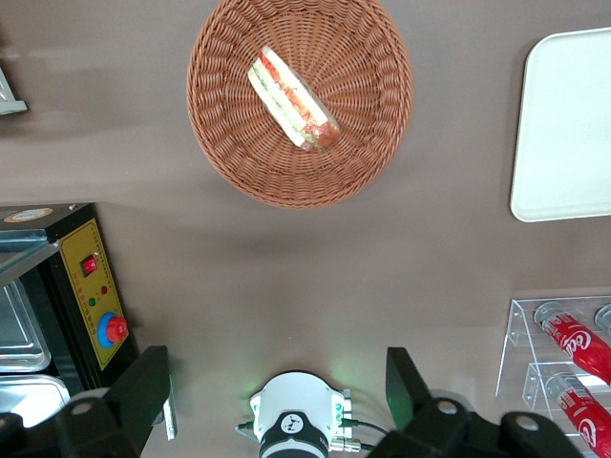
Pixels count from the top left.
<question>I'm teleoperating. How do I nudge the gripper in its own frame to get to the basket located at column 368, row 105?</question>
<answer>98 mm to the right, 171 mm up and 387 mm forward</answer>
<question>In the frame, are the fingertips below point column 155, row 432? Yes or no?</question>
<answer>No</answer>
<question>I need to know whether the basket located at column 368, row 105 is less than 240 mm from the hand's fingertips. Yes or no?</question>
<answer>No</answer>
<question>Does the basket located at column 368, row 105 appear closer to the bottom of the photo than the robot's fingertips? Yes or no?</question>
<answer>No</answer>
